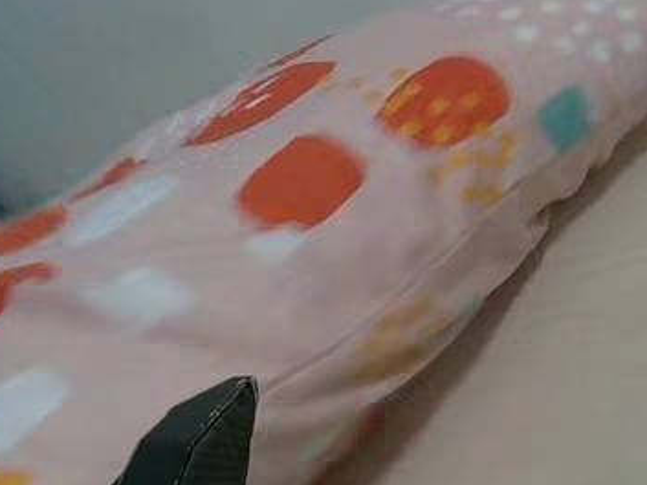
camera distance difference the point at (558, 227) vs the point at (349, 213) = 9.3 cm.
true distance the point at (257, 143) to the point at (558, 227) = 16.7 cm.
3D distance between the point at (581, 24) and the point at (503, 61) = 6.5 cm.
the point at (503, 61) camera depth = 37.9 cm.
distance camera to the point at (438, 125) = 34.6 cm.
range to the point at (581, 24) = 40.7 cm.
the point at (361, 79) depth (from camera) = 39.2 cm.
